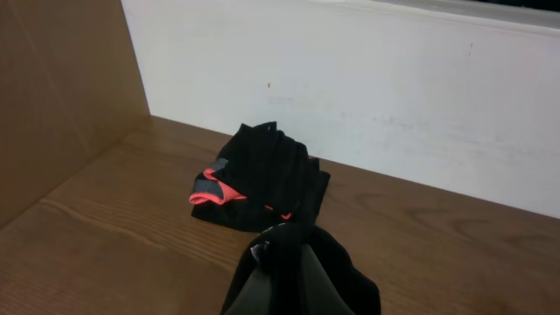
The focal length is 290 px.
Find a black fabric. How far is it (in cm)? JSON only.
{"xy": [271, 171], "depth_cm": 51.6}
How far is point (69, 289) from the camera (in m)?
0.437
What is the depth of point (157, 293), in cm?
44.2
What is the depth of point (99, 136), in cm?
66.7
